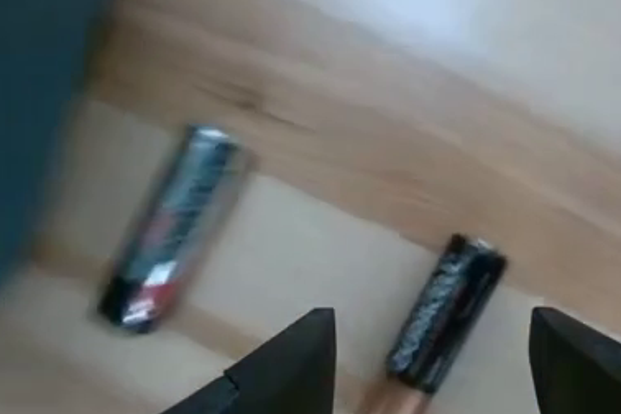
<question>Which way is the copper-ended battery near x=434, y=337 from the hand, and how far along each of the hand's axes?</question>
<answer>right by 1 mm, then down by 4 mm, then forward by 4 mm</answer>
